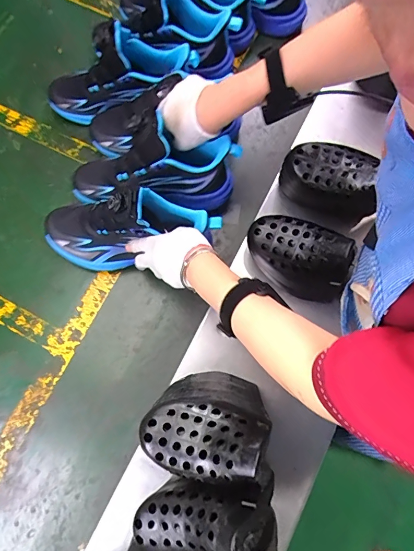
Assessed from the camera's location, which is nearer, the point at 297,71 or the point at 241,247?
the point at 297,71

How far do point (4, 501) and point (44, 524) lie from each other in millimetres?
68

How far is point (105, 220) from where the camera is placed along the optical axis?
55.0 centimetres

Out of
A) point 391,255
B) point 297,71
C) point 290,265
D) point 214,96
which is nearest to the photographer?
point 391,255

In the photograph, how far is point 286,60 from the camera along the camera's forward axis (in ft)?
1.409

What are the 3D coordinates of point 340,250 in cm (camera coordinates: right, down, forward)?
(16.7, -3.2, 48.5)

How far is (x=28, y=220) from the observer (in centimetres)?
65.3

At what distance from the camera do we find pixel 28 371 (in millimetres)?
591

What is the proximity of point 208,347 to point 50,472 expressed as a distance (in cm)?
28.8

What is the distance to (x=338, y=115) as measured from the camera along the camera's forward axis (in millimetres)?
661

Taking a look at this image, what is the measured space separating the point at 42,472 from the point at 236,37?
75.7cm

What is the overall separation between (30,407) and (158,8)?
2.038ft

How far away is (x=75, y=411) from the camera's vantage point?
22.49 inches

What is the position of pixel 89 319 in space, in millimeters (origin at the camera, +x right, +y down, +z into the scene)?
(-186, 69, 609)

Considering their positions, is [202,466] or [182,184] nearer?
[202,466]

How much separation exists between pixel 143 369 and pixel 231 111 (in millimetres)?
386

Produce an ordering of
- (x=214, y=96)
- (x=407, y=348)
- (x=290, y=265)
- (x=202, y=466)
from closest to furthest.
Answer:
1. (x=407, y=348)
2. (x=202, y=466)
3. (x=214, y=96)
4. (x=290, y=265)

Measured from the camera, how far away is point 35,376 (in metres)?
0.590

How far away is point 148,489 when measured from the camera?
0.535 meters

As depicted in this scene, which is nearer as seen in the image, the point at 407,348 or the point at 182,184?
the point at 407,348

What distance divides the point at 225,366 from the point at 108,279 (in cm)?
23.2

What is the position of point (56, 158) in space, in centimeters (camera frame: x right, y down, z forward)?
(-27.3, -21.1, 69.4)

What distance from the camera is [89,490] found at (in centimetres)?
54.1
